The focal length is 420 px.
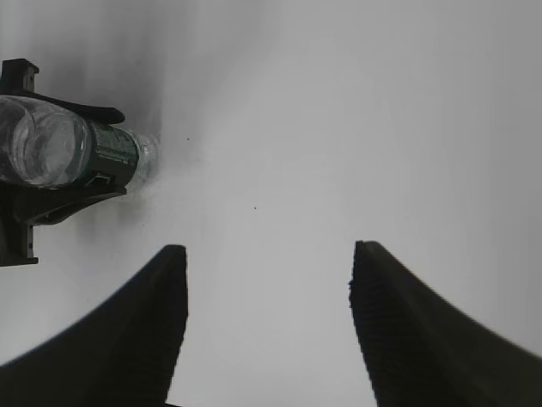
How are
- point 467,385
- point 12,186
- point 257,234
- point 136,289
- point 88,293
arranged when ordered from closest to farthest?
1. point 467,385
2. point 136,289
3. point 12,186
4. point 257,234
5. point 88,293

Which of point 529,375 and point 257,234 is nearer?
point 529,375

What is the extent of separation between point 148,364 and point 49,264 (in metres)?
0.36

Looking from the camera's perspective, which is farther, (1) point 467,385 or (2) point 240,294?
(2) point 240,294

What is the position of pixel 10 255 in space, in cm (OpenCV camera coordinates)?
(-18.5, 3.6, 30.5)

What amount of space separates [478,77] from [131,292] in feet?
0.98

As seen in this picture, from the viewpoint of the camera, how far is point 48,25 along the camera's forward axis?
39.8cm

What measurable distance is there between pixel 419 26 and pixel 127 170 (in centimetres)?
24.8

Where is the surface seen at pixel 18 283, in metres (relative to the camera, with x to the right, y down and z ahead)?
(-0.243, 0.077, 0.415)

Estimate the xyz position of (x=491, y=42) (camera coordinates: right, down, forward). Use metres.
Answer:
(0.158, -0.115, 0.299)

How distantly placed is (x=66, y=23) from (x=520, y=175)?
0.41 meters

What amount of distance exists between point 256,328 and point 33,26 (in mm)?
350

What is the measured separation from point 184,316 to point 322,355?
0.807 feet

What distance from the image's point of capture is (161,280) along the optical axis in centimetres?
9.7

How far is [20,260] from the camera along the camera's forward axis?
310mm

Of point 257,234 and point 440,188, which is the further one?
point 257,234

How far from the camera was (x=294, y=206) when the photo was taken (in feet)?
1.12

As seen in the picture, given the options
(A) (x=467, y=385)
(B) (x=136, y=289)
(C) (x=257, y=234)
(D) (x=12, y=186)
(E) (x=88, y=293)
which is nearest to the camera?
(A) (x=467, y=385)

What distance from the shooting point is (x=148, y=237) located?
378mm

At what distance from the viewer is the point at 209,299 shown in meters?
0.36

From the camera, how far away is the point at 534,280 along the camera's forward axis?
296 millimetres

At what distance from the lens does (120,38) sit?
1.242 feet

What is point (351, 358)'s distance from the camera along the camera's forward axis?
0.33 m
